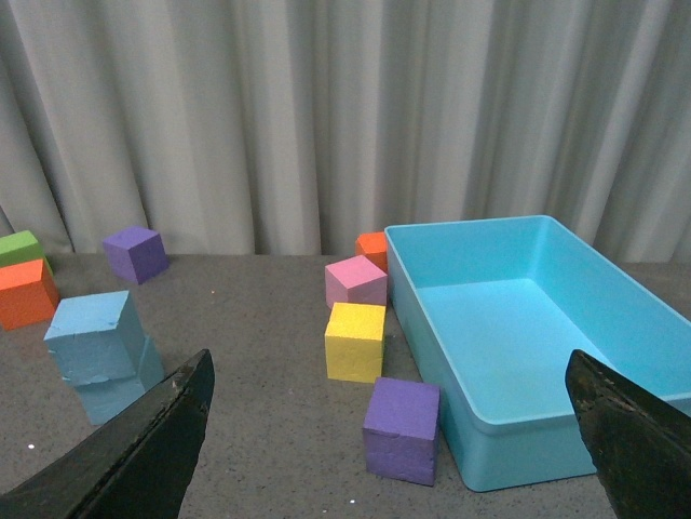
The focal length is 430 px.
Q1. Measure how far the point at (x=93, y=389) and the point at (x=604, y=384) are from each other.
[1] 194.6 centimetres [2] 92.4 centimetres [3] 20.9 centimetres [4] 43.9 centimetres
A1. 4

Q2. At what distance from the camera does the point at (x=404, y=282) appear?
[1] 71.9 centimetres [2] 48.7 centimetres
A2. 2

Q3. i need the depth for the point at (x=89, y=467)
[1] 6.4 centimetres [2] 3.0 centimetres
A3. 1

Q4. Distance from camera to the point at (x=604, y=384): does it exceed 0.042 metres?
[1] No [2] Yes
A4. 2

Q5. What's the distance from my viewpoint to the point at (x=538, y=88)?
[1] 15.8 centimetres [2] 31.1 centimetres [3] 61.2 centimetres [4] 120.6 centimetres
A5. 3

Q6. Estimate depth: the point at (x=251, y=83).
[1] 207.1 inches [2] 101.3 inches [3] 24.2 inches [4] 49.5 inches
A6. 3

